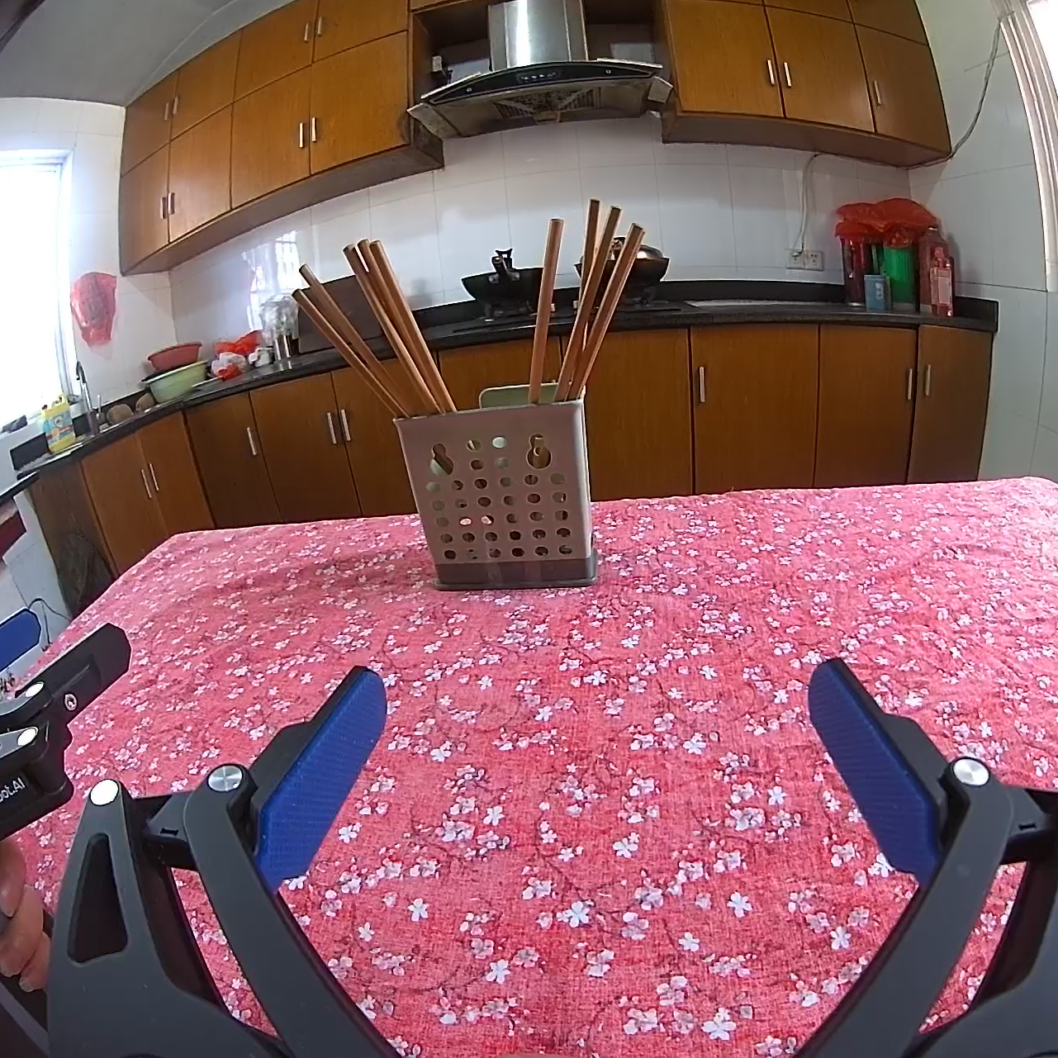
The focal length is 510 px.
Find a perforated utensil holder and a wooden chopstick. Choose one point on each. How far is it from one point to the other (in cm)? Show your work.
Perforated utensil holder: at (500, 474), depth ≈ 34.6 cm
Wooden chopstick: at (615, 284), depth ≈ 26.9 cm
Difference across the image ≈ 12.8 cm
Depth difference = 34.6 − 26.9 = 7.7 cm
Distance = √(difference across the image² + depth difference²) = √(12.8² + 7.7²) = 14.9 cm
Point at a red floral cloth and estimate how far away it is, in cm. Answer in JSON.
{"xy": [601, 836], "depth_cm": 19.3}
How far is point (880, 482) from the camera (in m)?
1.585
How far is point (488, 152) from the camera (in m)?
1.606
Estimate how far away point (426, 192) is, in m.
1.670
